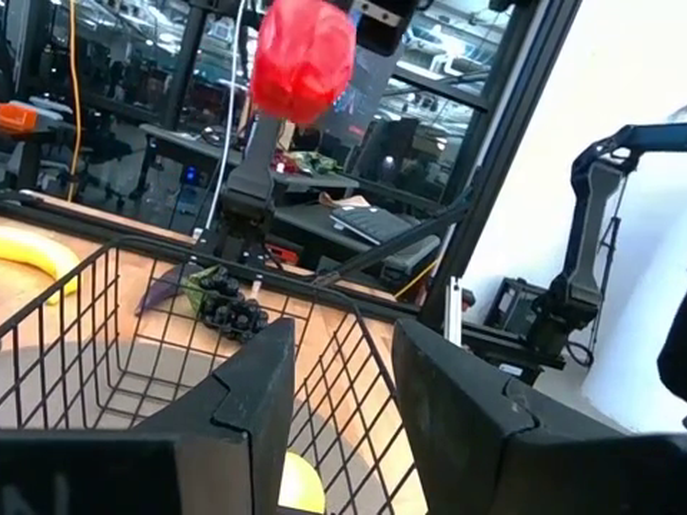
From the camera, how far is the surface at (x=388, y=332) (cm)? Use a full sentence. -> The surface at (x=388, y=332) is at a depth of 79 cm.
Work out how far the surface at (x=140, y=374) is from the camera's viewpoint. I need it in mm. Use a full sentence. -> The estimated depth of the surface at (x=140, y=374) from the camera is 419 mm.
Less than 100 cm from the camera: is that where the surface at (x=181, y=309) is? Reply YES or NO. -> YES.
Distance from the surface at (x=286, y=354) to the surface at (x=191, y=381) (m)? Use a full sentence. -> The distance from the surface at (x=191, y=381) to the surface at (x=286, y=354) is 0.39 m.
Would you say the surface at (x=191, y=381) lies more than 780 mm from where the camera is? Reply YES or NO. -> NO.
